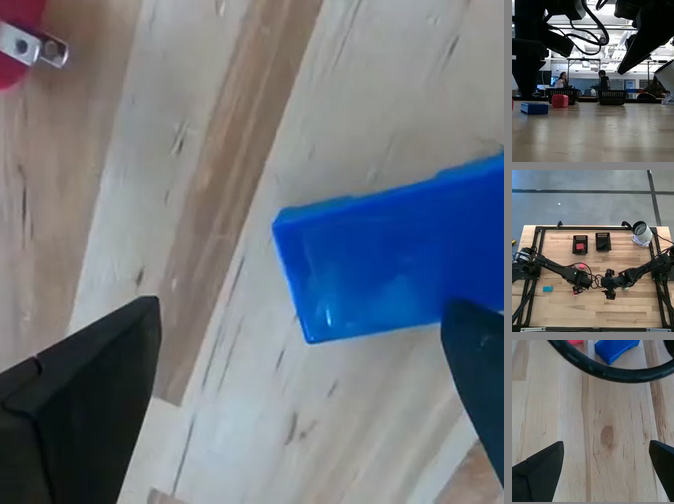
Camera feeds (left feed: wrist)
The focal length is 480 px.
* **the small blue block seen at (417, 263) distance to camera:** 11.1 centimeters.
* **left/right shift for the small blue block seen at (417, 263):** Right by 2.8 centimeters.
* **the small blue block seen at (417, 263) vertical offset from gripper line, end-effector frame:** Up by 1.3 centimeters.
